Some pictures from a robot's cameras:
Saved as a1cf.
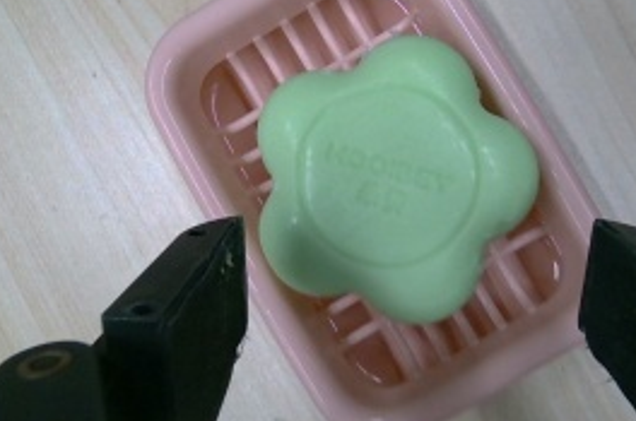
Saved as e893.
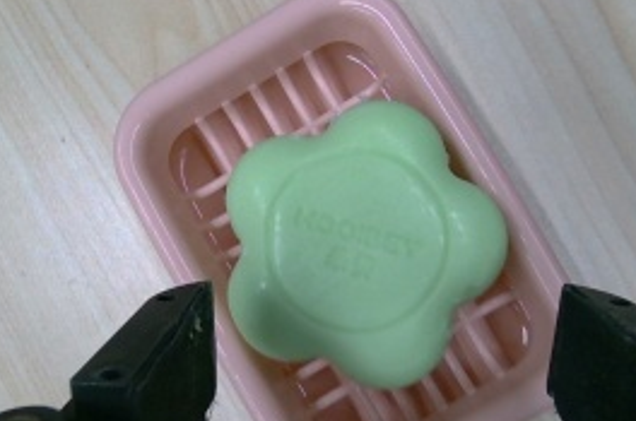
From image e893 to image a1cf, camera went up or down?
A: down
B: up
A
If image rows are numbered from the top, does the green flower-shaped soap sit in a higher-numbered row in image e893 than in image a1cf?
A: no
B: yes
B
